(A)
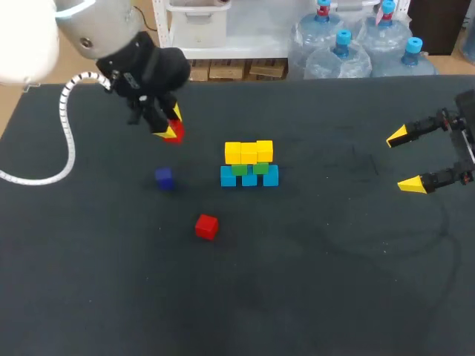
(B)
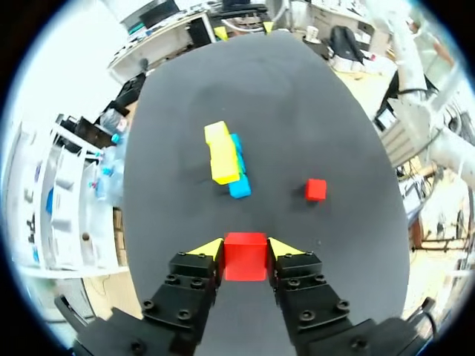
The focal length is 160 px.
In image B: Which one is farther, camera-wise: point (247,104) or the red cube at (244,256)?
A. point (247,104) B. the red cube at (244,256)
A
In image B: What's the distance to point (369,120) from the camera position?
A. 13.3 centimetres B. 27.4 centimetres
B
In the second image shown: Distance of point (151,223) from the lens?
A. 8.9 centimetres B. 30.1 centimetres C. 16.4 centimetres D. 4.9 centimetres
B
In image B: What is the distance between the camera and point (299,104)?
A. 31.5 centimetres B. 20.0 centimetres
A
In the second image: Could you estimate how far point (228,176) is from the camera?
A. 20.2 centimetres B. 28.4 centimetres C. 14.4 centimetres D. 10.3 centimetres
A
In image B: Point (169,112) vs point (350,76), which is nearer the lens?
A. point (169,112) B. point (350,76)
A
